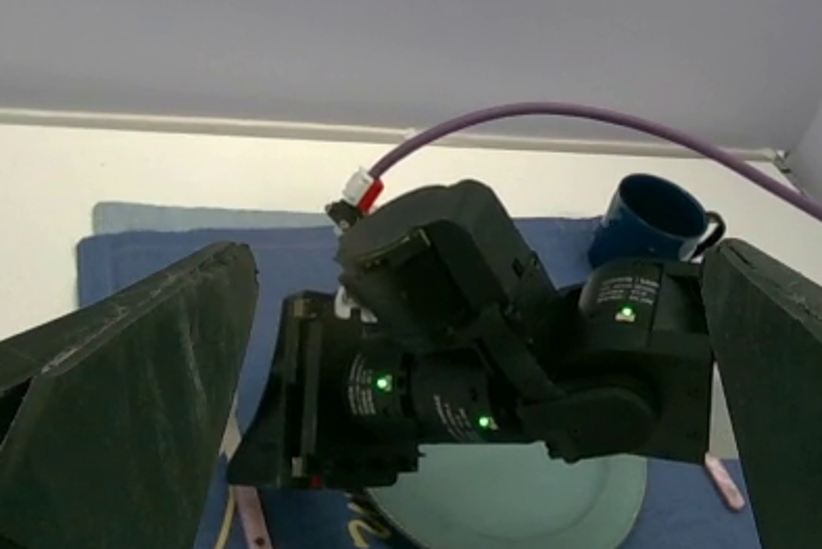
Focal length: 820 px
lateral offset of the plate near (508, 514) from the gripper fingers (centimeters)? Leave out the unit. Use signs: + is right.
0.4

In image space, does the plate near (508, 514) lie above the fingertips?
no

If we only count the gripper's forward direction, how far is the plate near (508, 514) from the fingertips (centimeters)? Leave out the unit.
7.1

